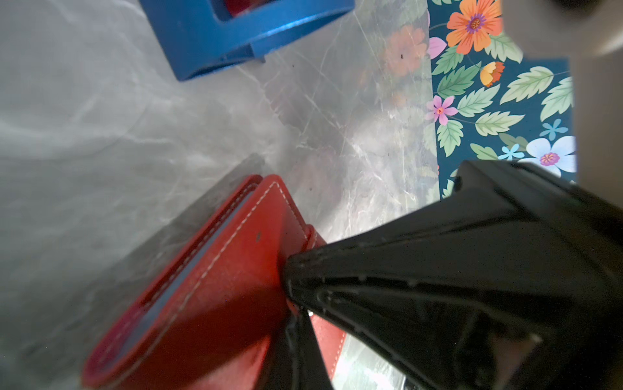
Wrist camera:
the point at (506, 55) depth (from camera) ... 39 cm
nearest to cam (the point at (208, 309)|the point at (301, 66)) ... The point at (208, 309)
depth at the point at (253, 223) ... 8 cm
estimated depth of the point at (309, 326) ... 8 cm
